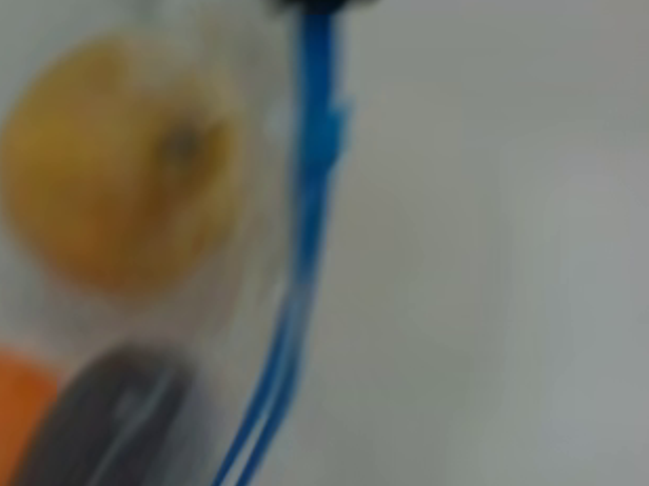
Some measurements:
In this image, the depth of the point at (x=424, y=217) is roughly 38.0 cm.
Looking at the point at (x=460, y=251) and the point at (x=49, y=289), the camera sits closer to the point at (x=460, y=251).
Of the point at (x=258, y=5) and the point at (x=112, y=261), the one nearer the lens is the point at (x=112, y=261).
The distance between the camera and the point at (x=317, y=407) comes out to 37.9 cm.
From the viewpoint of this photo, the point at (x=165, y=230) is 36.2 cm away.
